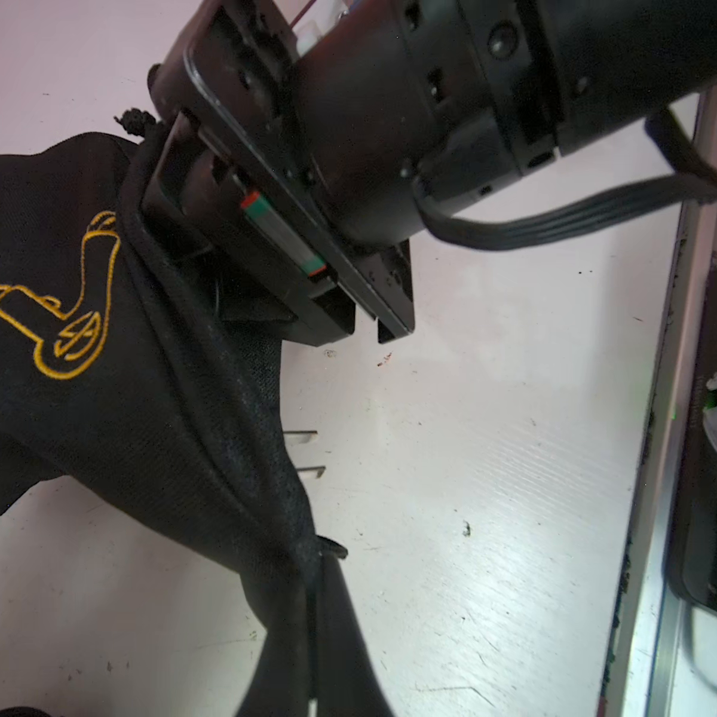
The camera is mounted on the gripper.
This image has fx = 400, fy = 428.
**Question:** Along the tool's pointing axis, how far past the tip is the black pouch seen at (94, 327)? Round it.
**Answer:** About 0.06 meters.

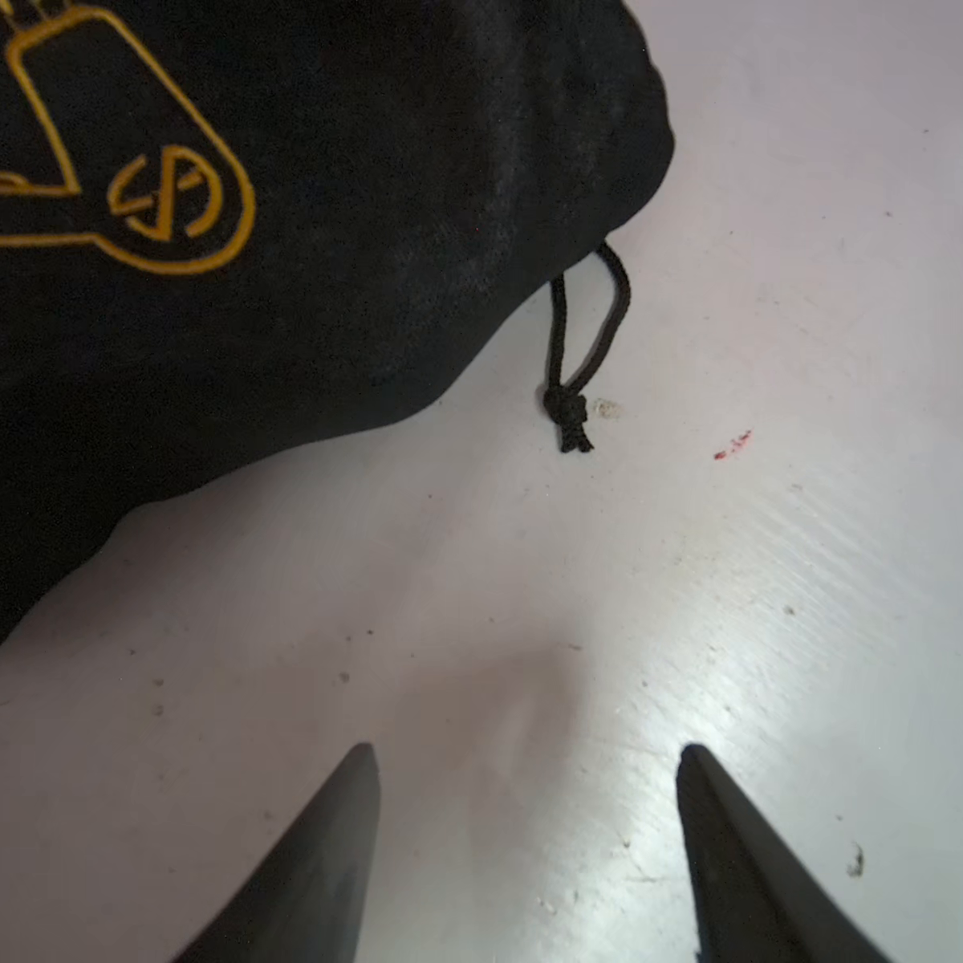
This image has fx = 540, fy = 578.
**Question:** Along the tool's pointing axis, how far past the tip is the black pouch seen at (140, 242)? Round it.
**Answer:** About 0.04 meters.

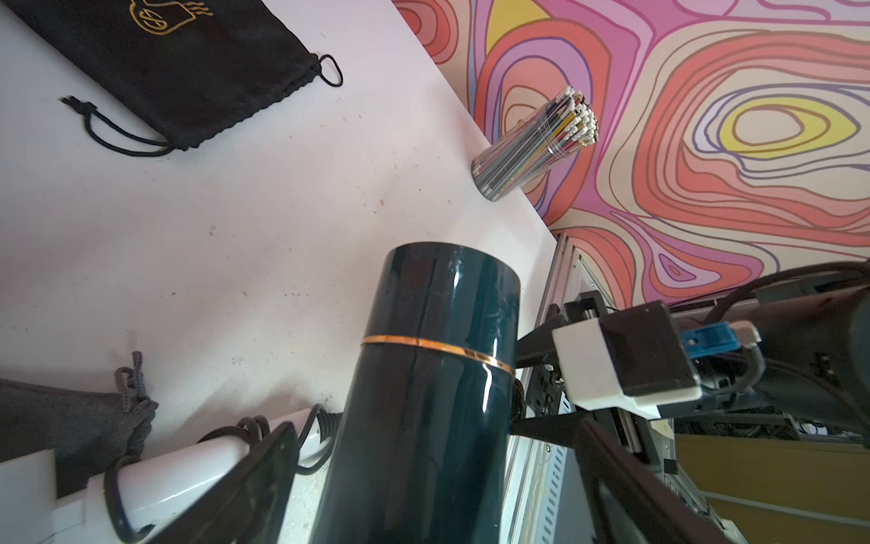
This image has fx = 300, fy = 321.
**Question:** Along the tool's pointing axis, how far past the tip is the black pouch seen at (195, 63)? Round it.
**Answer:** About 0.27 meters.

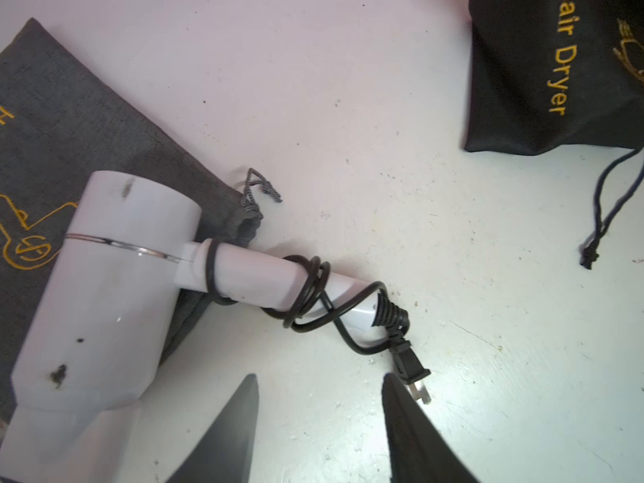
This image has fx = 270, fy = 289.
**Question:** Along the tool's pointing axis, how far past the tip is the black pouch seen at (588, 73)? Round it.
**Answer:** About 0.18 meters.

